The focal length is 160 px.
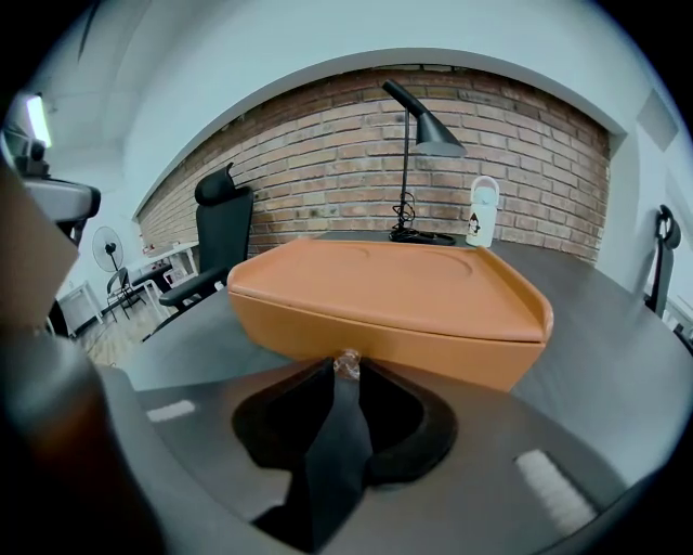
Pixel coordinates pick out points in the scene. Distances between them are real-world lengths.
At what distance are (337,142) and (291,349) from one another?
2.462ft

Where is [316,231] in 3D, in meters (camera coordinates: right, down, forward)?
(-0.135, -0.221, 0.767)

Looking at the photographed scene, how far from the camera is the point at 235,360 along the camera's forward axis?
0.460 ft

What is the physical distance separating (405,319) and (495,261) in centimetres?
12.3

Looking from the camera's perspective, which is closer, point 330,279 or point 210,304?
point 330,279

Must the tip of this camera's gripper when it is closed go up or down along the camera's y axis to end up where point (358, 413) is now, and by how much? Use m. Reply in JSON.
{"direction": "down", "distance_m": 0.043}

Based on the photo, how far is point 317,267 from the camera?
156 millimetres

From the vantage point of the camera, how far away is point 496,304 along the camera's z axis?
8.4 centimetres

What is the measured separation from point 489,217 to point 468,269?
450 millimetres

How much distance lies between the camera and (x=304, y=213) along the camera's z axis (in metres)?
0.744

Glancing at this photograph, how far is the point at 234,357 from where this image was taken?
0.144 meters

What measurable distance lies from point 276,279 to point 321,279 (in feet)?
0.132

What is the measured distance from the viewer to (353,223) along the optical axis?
0.696 meters

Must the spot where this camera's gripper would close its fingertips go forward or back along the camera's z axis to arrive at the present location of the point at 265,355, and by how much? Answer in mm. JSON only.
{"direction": "forward", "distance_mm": 41}

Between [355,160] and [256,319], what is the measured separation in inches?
26.91

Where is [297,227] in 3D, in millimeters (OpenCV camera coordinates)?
(-240, -253, 789)

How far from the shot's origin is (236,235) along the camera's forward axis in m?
0.691

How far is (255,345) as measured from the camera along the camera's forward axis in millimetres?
160

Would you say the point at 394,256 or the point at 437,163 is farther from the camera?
the point at 437,163

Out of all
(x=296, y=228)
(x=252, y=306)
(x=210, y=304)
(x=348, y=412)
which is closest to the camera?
(x=348, y=412)

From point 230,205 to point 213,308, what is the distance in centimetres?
71.8

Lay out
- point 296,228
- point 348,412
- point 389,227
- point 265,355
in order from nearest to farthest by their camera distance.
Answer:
point 348,412 → point 265,355 → point 389,227 → point 296,228

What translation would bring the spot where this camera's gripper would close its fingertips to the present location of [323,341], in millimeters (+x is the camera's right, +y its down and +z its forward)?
(-10, -3, 14)

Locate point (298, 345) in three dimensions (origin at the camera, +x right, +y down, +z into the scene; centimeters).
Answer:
(-3.8, 5.6, 12.7)

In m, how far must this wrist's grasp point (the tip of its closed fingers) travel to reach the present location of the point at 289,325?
0.040

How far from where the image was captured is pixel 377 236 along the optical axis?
1.919 ft

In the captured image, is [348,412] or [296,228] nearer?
[348,412]
